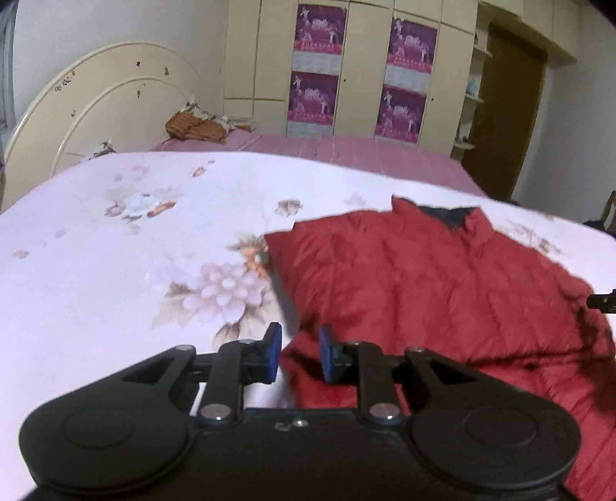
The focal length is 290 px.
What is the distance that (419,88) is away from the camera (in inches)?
75.66

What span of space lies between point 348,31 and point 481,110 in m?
1.576

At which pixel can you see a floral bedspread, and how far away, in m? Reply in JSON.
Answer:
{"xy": [116, 270], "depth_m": 0.269}

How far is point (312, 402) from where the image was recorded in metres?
0.179

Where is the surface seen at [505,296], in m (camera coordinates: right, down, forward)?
(0.241, 0.043, 0.278)

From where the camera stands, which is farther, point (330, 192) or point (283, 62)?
point (283, 62)

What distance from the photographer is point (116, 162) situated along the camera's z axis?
1.676ft

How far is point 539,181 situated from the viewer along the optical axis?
7.467 feet

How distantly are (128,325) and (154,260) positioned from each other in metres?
0.095

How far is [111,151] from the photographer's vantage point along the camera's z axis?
37.95 inches

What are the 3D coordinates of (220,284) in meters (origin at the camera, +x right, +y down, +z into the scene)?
(-0.082, 0.024, 0.275)

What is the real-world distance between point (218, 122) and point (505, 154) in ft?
9.517

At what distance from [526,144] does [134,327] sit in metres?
3.661

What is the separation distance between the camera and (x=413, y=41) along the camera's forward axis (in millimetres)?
1679

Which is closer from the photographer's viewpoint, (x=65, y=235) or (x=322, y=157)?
(x=65, y=235)

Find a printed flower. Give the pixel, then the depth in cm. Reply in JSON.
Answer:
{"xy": [228, 288], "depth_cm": 27.2}

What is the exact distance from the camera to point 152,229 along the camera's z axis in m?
0.338

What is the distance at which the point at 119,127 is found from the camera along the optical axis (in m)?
1.024

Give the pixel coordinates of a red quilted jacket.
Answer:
(442, 292)

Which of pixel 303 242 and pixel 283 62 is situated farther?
pixel 283 62
